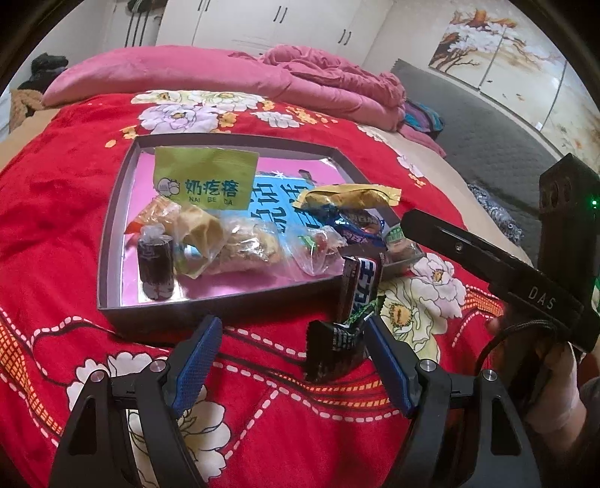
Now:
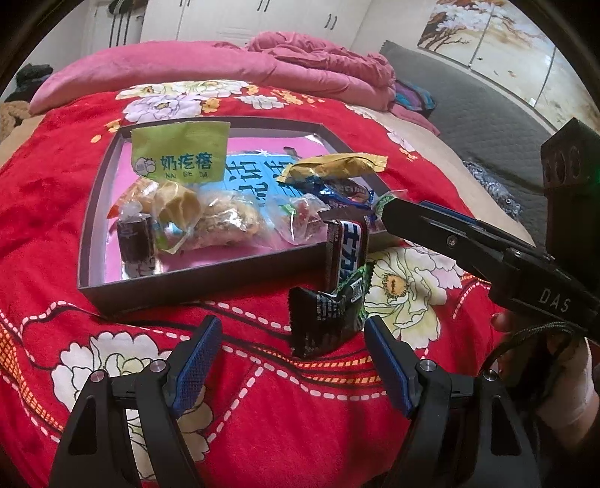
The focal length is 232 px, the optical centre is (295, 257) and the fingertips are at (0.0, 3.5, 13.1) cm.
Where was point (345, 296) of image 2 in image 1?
[359, 329]
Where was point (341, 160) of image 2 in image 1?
[357, 191]
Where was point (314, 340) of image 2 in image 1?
[327, 367]
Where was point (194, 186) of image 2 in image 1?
[218, 212]
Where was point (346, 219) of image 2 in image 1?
[363, 256]
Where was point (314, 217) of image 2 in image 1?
[331, 250]
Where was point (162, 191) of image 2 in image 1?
[186, 215]
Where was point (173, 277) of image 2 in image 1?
[195, 303]
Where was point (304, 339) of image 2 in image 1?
[318, 366]
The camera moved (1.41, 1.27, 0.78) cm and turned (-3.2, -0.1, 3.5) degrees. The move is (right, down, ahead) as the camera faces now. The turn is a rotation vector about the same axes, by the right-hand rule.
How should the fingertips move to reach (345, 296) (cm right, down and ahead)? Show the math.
In image 1: (359, 329)
Lens distortion: too large to triangulate
Estimated depth: about 14.2 cm
Right of the camera = (x - centre x) * depth / focal length = (345 - 295) * 14.2 / 232 = 3.1 cm
Down from the camera = (y - centre y) * depth / focal length = (296 - 257) * 14.2 / 232 = 2.4 cm
From the fingertips = (right, down, depth) - fingertips = (3.1, 2.4, 14.2) - (0.0, 3.5, 13.1) = (3.1, -1.1, 1.1) cm
Would the fingertips close on that exact spot? maybe
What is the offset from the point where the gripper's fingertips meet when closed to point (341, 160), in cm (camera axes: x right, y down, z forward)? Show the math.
In image 1: (357, 191)
Lens distortion: small
Corrected for the turn = (357, 191) rotated by (3.2, 0.1, -3.5) degrees = (354, 173)
Parallax in x = 354 - 341 = 13 px
Pixels from centre = 354 - 295 = 59 px
Depth = (focal length * move right - pixels from centre * move ahead) / parallax = (232 * 1.41 - 59 * 0.78) / 13 = (327.12 - 46.02) / 13 = 281.1 / 13 = 21.6 cm
Right of the camera: about 4.6 cm
Down from the camera: about -9.8 cm
From the fingertips = (right, down, depth) - fingertips = (4.6, -9.8, 21.6) - (0.0, 3.5, 13.1) = (4.6, -13.3, 8.5) cm
Would the fingertips close on that exact spot? no
